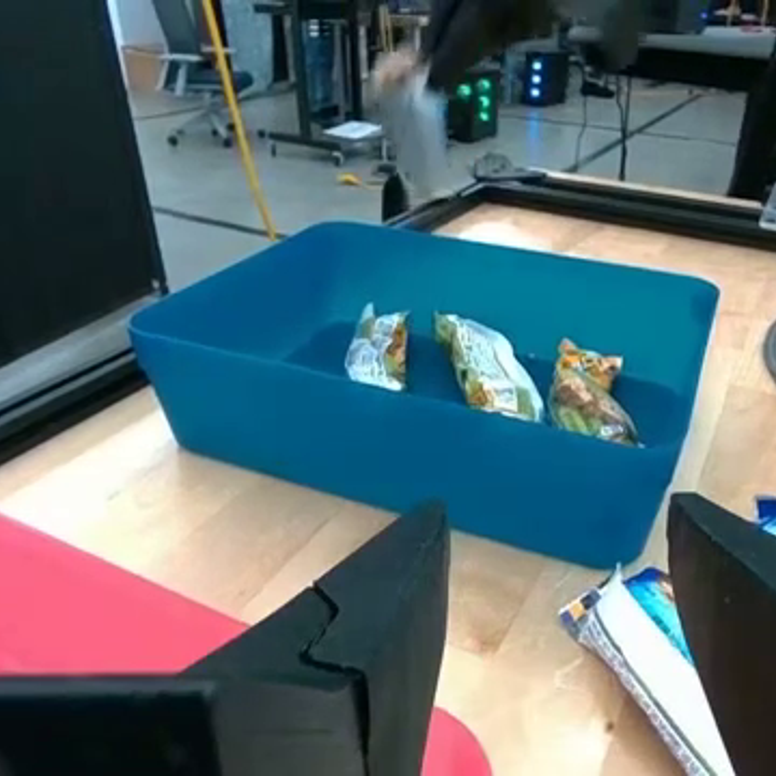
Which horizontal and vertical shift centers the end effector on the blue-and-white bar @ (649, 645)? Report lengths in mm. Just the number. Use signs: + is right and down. (42, 100)
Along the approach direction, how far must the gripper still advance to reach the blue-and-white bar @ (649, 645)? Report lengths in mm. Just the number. 90
